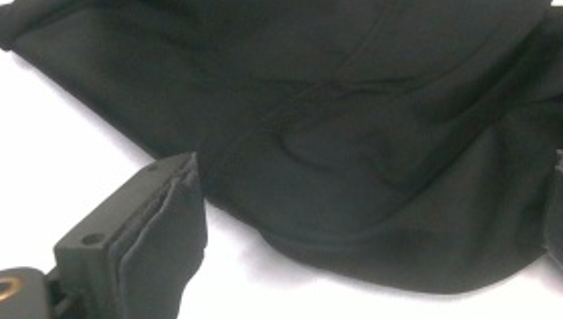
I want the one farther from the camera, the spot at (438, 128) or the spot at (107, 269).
the spot at (438, 128)

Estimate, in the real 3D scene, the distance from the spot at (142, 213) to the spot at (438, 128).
roughly 16 centimetres

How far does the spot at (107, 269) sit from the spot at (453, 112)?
roughly 18 centimetres

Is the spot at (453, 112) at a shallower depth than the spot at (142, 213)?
no

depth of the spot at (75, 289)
roughly 7 centimetres

